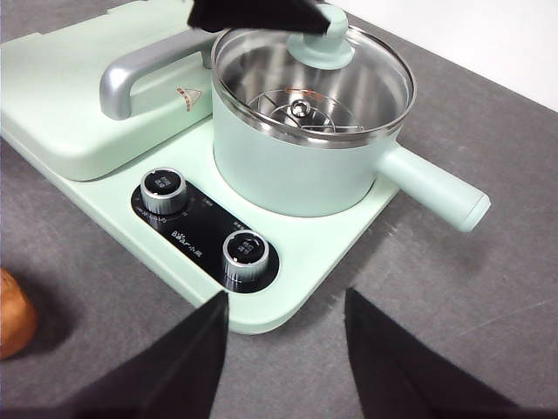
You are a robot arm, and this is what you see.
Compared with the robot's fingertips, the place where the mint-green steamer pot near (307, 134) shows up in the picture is higher.
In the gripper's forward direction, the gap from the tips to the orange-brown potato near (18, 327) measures 4.4 in.
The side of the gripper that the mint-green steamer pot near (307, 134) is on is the right.
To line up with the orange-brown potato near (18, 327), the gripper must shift left.
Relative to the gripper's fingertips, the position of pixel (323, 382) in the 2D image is lower.
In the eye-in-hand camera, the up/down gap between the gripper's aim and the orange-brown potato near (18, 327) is 3.8 in down.
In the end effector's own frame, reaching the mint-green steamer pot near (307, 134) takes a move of 0.5 in right, 0.9 in up and 6.1 in forward.
